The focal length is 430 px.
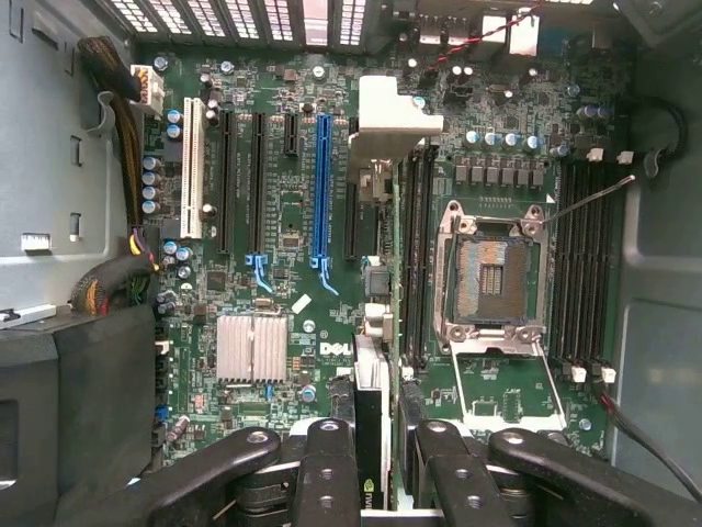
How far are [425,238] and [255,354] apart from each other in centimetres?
13.3

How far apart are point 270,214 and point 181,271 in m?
0.068

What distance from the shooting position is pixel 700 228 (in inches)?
9.46

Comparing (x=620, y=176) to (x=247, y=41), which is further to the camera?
(x=620, y=176)

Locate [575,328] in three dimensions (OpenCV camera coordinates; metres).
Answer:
(0.154, 0.041, 0.293)

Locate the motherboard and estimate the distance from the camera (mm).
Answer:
(274, 253), 282 mm

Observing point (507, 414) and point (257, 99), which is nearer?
point (257, 99)

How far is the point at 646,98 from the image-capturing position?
277mm

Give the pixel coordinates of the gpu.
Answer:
(369, 411)

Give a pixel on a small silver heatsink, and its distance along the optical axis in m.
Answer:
[250, 346], 0.278 m

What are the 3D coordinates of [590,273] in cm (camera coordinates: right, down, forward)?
(16.4, 0.3, 29.2)

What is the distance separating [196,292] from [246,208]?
2.51 inches

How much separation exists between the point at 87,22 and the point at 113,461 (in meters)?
0.223

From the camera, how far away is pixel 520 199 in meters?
0.289

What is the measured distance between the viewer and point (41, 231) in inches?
7.54

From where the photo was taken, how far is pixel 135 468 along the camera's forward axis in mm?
238

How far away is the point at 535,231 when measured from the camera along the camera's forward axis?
287 mm

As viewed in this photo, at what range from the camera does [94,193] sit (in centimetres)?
23.5

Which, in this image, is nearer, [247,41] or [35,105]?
[35,105]

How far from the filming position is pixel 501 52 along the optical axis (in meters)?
0.263
